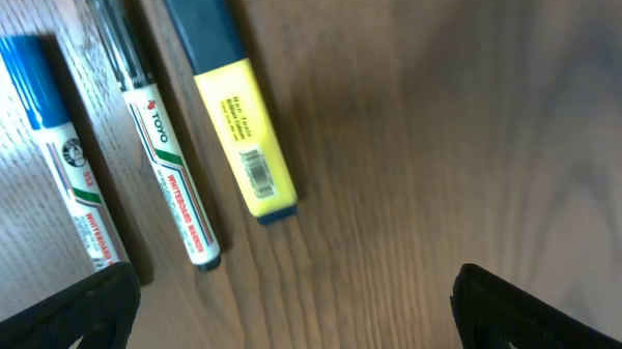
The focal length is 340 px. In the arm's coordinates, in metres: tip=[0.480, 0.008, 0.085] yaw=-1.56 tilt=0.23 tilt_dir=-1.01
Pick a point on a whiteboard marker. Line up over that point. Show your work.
Whiteboard marker: pixel (26, 63)
Going straight down, the gripper lands at: (260, 181)
Offset right in the image ≈ -0.093 m
Offset up in the image ≈ 0.056 m
Image right, in the arm's axes = (cos(yaw), sin(yaw)) = (cos(-1.56), sin(-1.56)) = (0.011, -1.000)
Image up, in the arm's axes = (-sin(yaw), cos(yaw)) = (1.000, 0.011)
Move = offset right × image right + offset up × image up = -0.093 × (0.011, -1.000) + 0.056 × (1.000, 0.011) = (0.055, 0.094) m
New position = tip + move = (0.480, 0.008) + (0.055, 0.094) = (0.535, 0.102) m
Length of the move = √(0.055² + 0.094²) = 0.109 m
Lined up before moving (within 0.02 m)? 0.109 ≥ 0.02, so no
